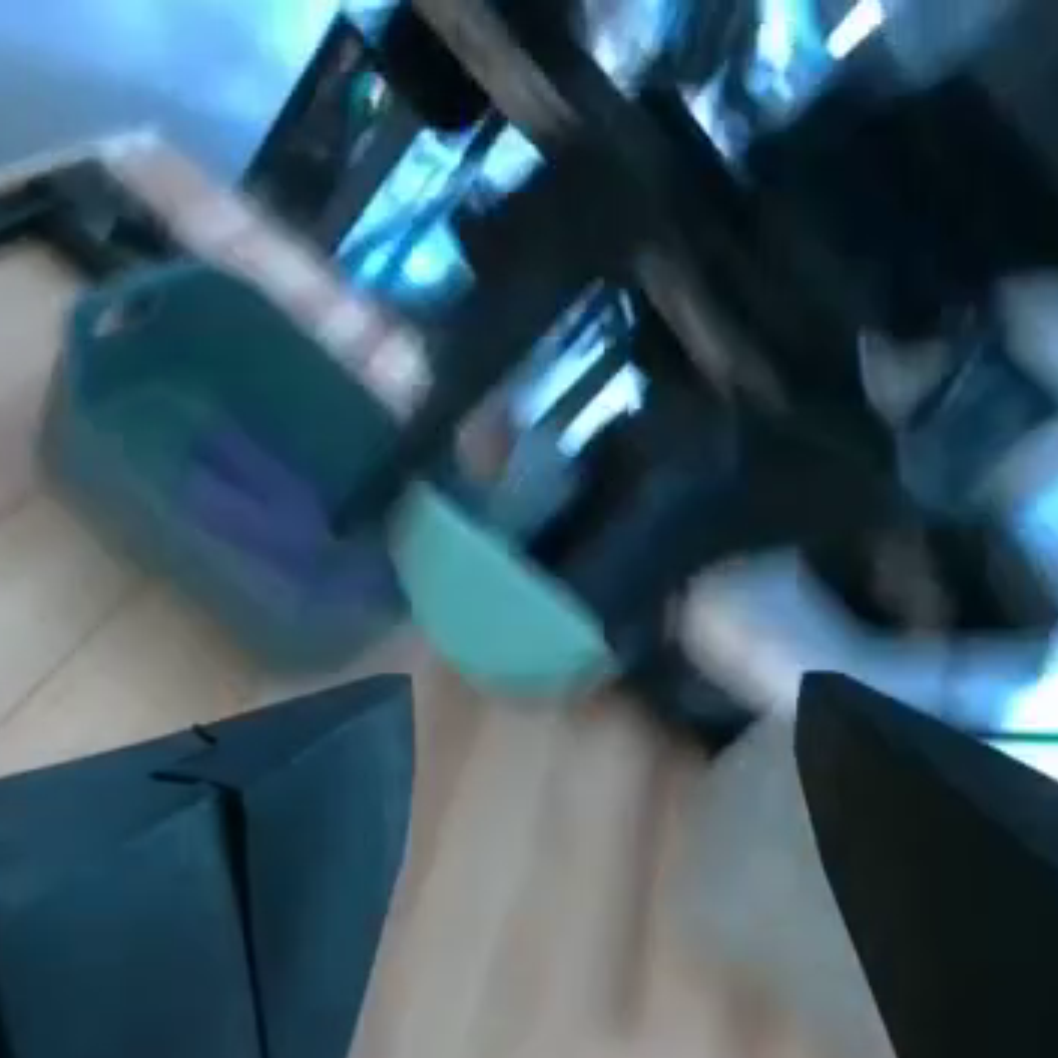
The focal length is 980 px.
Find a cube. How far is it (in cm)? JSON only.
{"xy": [494, 602], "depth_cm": 16.5}
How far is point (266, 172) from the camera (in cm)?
245.6
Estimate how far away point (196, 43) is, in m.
2.80
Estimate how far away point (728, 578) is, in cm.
18.4
